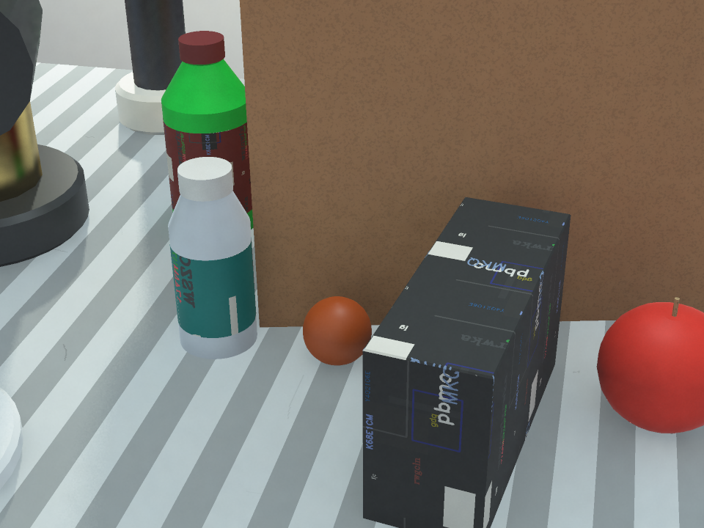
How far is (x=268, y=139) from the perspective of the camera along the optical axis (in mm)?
603

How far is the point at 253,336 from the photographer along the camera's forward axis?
64.8cm

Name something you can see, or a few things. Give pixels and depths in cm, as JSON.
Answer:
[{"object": "box", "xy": [462, 367], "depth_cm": 45.9}, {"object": "ball", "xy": [336, 331], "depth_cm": 60.6}]

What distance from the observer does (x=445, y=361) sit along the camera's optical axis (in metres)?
0.463

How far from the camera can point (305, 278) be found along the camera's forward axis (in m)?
0.649

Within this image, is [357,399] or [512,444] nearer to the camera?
[512,444]

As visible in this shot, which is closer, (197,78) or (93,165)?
(197,78)

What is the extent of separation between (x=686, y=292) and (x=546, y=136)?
14.0 centimetres

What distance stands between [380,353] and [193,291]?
180 millimetres

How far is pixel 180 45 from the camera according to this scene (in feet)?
2.337

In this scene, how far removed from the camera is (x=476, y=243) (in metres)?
0.552

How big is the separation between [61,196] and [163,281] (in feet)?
0.329

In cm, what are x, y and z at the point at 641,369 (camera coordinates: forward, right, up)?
(54.4, 14.5, -5.3)

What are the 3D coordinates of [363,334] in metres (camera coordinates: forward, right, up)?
(0.613, 0.006, -0.040)

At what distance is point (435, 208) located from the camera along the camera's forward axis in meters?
0.628

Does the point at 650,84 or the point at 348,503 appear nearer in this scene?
the point at 348,503

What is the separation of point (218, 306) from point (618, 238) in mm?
238

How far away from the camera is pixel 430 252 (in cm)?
54.4
